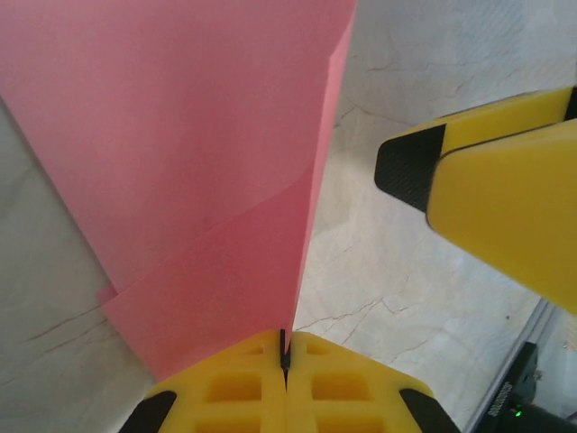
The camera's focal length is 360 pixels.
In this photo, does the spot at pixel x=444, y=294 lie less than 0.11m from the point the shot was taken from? no
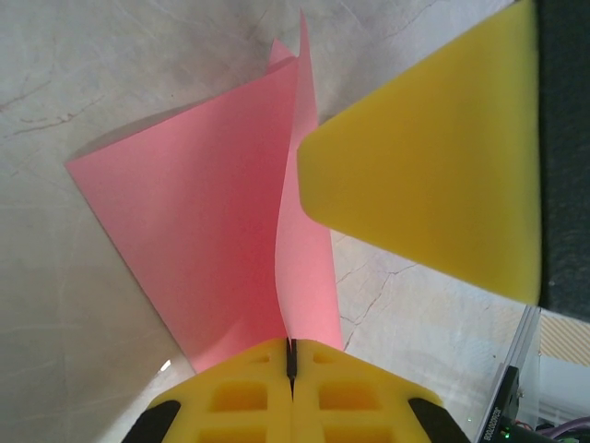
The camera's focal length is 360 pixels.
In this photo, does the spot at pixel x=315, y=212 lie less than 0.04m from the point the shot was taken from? no
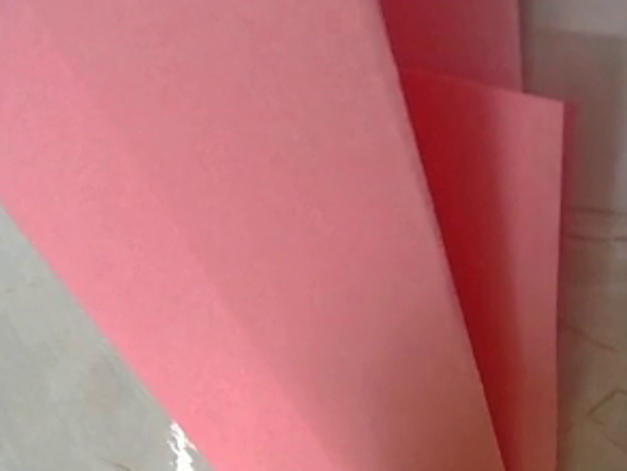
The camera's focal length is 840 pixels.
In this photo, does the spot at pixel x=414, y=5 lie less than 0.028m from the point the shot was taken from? no
